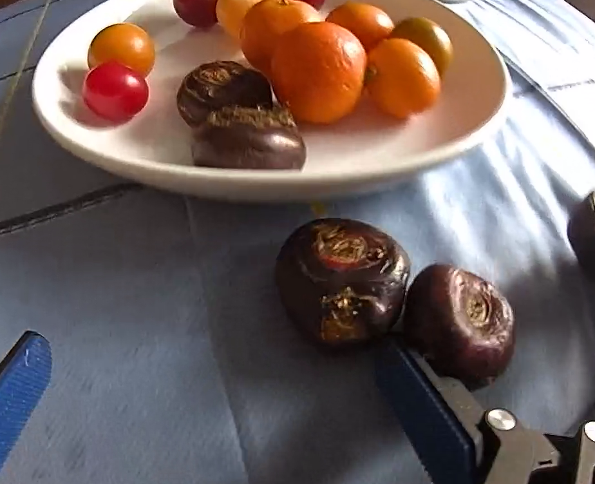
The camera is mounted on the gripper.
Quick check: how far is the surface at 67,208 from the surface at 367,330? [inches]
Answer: about 5 in
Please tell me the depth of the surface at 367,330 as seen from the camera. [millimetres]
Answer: about 109 mm
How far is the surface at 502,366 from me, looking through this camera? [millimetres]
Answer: about 101 mm
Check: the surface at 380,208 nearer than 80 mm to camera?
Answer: no
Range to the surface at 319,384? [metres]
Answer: about 0.12 m
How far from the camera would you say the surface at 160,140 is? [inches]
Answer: about 6 in
